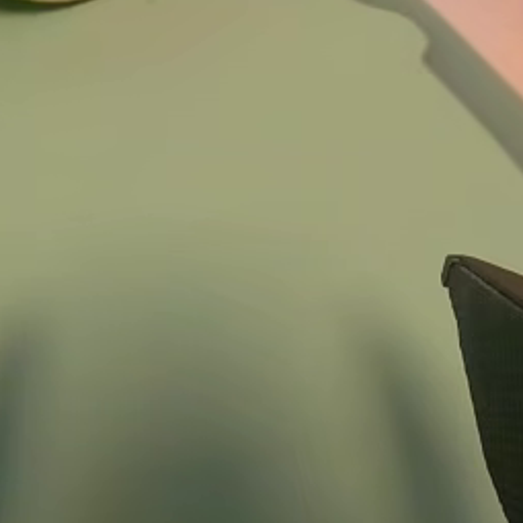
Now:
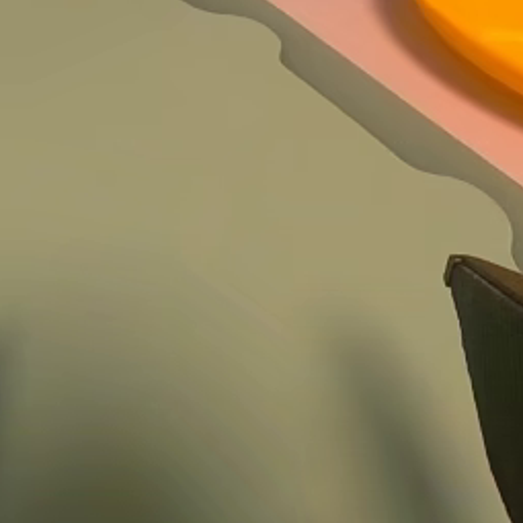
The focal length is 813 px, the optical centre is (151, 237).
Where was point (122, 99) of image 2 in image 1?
[263, 76]
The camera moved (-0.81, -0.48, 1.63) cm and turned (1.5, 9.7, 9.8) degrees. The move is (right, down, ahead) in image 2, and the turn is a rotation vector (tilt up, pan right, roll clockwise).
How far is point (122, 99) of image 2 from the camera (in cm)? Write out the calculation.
Match in image 1: (263, 76)
Lens distortion: small
Without the rotation = (263, 76) rotated by (-1.5, -9.7, -9.8) degrees = (98, 94)
Shift in x = 98 - 122 = -24 px
Pixels from centre = 98 - 151 = -53 px
Depth = (focal length × move right - pixels from centre × move ahead) / shift = (813 × (-0.81) - (-53) × 1.63) / (-24) = (-658.53 - (-86.39)) / (-24) = -572.14 / (-24) = 23.8 cm
